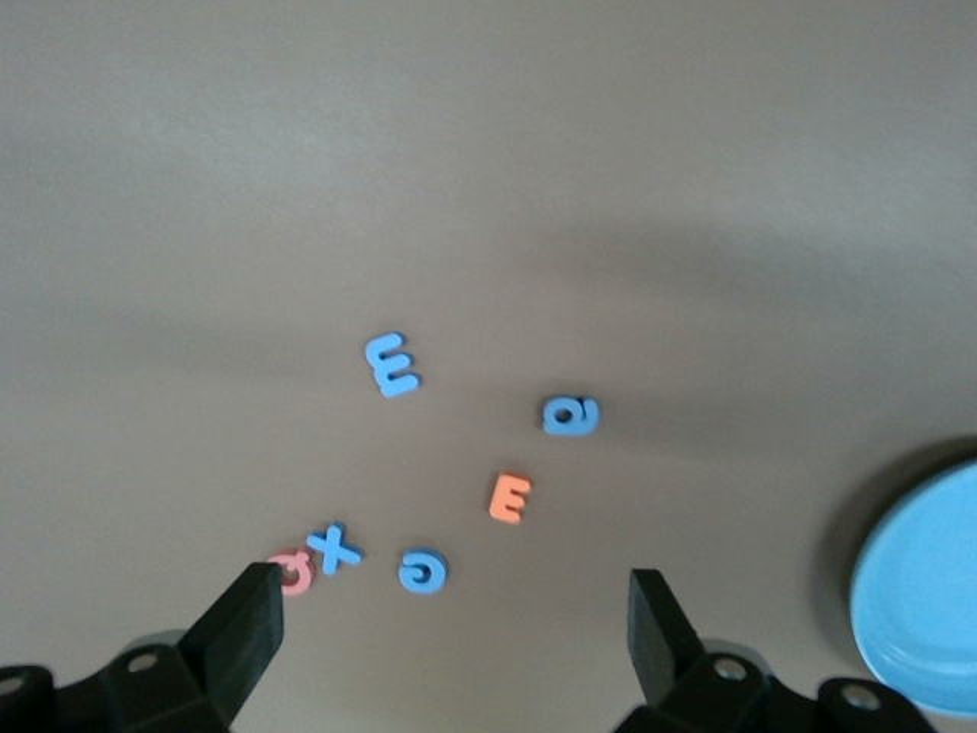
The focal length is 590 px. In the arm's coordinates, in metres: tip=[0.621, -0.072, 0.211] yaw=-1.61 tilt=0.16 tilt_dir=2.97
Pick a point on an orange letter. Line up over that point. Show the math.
Orange letter: pixel (510, 495)
Going straight down, the gripper lands at: (484, 387)
Error right in the image ~ 0.016 m
Error up in the image ~ -0.071 m
Image right, in the arm's axes = (cos(yaw), sin(yaw)) = (cos(-1.61), sin(-1.61)) = (-0.039, -0.999)
Image up, in the arm's axes = (-sin(yaw), cos(yaw)) = (0.999, -0.039)
Move = error right * image right + error up * image up = 0.016 * (-0.039, -0.999) + (-0.071) * (0.999, -0.039) = (-0.072, -0.013) m
Target = tip + move = (0.621, -0.072) + (-0.072, -0.013) = (0.549, -0.085) m
Distance to move = sqrt((-0.072)**2 + (-0.013)**2) = 0.073 m
Already lined up (within 0.02 m)? 0.073 >= 0.02, so no
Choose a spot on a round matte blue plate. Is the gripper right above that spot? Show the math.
Round matte blue plate: pixel (913, 581)
Going straight down, the gripper lands at: (484, 387)
Error right in the image ~ 0.286 m
Error up in the image ~ -0.138 m
Image right, in the arm's axes = (cos(yaw), sin(yaw)) = (cos(-1.61), sin(-1.61)) = (-0.039, -0.999)
Image up, in the arm's axes = (-sin(yaw), cos(yaw)) = (0.999, -0.039)
Move = error right * image right + error up * image up = 0.286 * (-0.039, -0.999) + (-0.138) * (0.999, -0.039) = (-0.149, -0.280) m
Target = tip + move = (0.621, -0.072) + (-0.149, -0.280) = (0.472, -0.352) m
Distance to move = sqrt((-0.149)**2 + (-0.280)**2) = 0.317 m
Lined up (within 0.02 m)? 0.317 >= 0.02, so no
